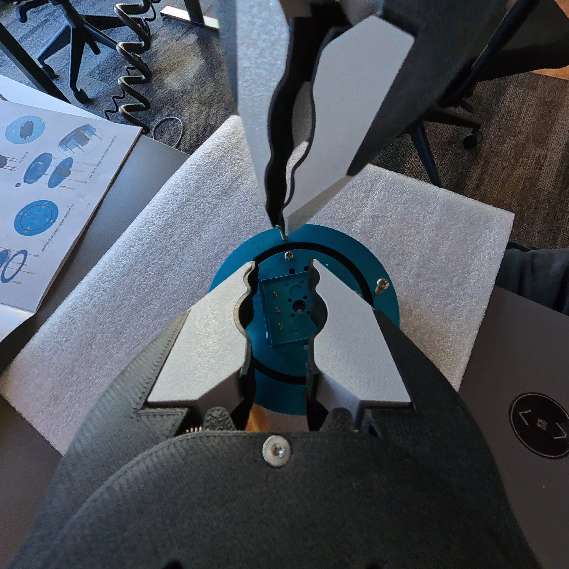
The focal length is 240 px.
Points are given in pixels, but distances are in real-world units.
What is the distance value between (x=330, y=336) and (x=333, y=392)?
1.9 cm

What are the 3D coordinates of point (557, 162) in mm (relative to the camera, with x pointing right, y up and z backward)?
(1169, 524, -1023)

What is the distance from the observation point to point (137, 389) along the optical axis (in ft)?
0.22

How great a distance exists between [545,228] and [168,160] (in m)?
1.33

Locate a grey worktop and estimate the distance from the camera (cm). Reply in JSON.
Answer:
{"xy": [132, 184], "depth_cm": 23.3}

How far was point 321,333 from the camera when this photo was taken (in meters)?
0.08

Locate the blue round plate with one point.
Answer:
[381,311]

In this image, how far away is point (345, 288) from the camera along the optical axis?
0.349 feet

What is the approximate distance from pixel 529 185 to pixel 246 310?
1432 mm

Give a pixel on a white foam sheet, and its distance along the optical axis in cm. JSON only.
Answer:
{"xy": [431, 234], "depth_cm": 18.7}

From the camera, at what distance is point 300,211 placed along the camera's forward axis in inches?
4.93

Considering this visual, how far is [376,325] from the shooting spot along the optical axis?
0.285ft

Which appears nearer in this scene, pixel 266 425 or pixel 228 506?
pixel 228 506

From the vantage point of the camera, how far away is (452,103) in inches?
26.41

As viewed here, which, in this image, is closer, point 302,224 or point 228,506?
point 228,506

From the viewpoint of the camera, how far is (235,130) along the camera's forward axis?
0.24 meters

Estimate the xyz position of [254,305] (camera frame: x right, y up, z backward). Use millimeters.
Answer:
(-19, -13, -150)

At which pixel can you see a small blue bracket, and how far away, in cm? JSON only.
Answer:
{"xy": [287, 311], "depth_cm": 14.7}

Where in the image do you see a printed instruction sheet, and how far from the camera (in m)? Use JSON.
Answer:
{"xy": [52, 172], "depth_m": 0.241}

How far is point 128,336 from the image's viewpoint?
0.18 m

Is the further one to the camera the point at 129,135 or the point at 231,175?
the point at 129,135

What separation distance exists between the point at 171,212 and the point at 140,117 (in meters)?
1.54
